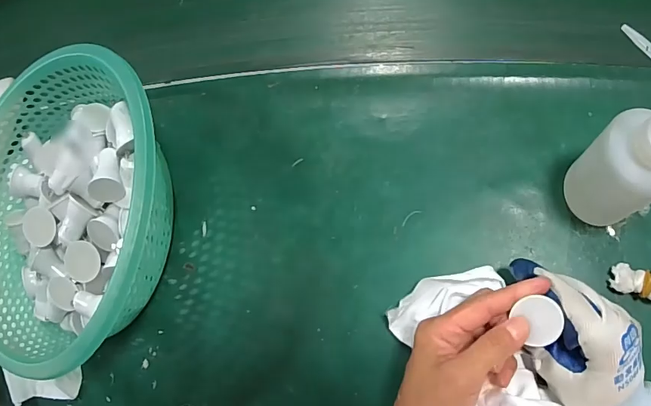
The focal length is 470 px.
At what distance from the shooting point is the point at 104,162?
1.229ft

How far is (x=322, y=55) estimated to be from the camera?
1.399ft

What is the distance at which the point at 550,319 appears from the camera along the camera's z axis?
25.4 cm

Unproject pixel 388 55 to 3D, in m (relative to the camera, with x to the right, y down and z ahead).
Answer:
(0.053, -0.134, 0.407)

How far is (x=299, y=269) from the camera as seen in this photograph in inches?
14.58

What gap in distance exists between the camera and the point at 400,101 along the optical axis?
0.388m

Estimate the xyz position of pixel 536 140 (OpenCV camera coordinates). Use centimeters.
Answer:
(17.2, -5.2, 35.1)

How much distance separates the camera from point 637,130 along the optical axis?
226 mm

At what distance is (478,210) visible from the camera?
349 mm

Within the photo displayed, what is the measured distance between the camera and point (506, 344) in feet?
0.824

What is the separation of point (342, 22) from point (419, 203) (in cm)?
20.1

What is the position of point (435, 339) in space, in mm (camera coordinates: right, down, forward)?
(65, 85, 272)

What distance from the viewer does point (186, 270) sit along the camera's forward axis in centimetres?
39.4
